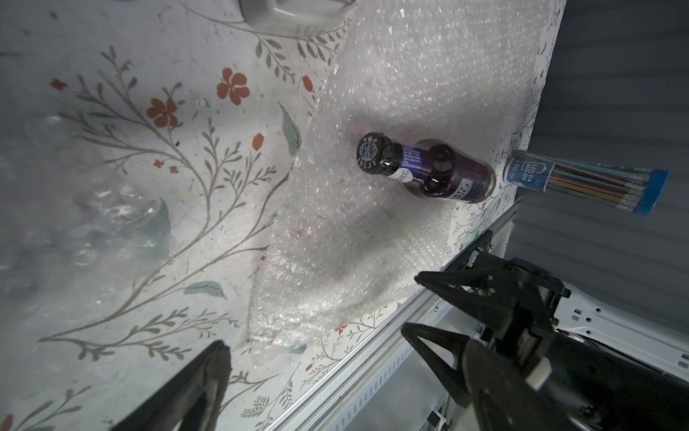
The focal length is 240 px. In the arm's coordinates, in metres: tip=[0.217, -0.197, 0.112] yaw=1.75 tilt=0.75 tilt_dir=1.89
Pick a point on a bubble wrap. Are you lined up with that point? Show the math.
Bubble wrap: pixel (434, 72)
Spot straight below the gripper: (246, 254)
Error right in the picture ≈ 0.206 m
Error up in the picture ≈ 0.118 m
Picture right, in the arm's axes = (cos(yaw), sin(yaw)) = (cos(1.75), sin(1.75)) = (-0.178, 0.984)
Picture up, in the arm's axes = (-sin(yaw), cos(yaw)) = (-0.984, -0.178)
Move = error right · picture right + error up · picture up = 0.206 · (-0.178, 0.984) + 0.118 · (-0.984, -0.178) = (-0.153, 0.182) m
New position = tip + move = (0.217, -0.197) + (-0.153, 0.182) = (0.064, -0.015) m
Distance to move = √((-0.153)² + 0.182²) = 0.238 m
Lined up (within 0.02 m)? 0.238 ≥ 0.02, so no
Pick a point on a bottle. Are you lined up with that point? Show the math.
Bottle: pixel (439, 172)
Spot straight below the gripper: (246, 254)
Error right in the picture ≈ 0.148 m
Error up in the picture ≈ 0.038 m
Picture right, in the arm's axes = (cos(yaw), sin(yaw)) = (cos(1.75), sin(1.75)) = (-0.178, 0.984)
Picture up, in the arm's axes = (-sin(yaw), cos(yaw)) = (-0.984, -0.178)
Move = error right · picture right + error up · picture up = 0.148 · (-0.178, 0.984) + 0.038 · (-0.984, -0.178) = (-0.064, 0.139) m
New position = tip + move = (0.217, -0.197) + (-0.064, 0.139) = (0.153, -0.058) m
Distance to move = √((-0.064)² + 0.139²) = 0.153 m
Lined up (within 0.02 m)? 0.153 ≥ 0.02, so no
